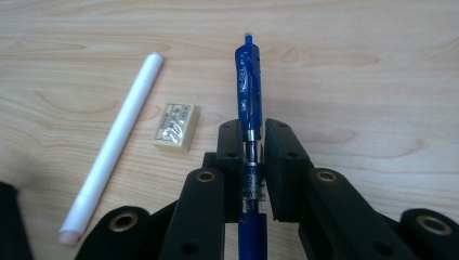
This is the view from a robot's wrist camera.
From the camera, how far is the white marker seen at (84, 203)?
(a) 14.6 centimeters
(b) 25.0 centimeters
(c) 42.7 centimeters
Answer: a
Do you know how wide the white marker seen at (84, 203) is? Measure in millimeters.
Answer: 12 millimeters
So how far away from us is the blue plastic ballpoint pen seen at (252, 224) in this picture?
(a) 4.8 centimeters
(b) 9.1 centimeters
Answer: b
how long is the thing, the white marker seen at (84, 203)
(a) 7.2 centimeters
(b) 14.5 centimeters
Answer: b
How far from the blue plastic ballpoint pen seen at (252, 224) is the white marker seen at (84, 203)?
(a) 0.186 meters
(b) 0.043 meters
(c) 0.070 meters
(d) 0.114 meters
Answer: d
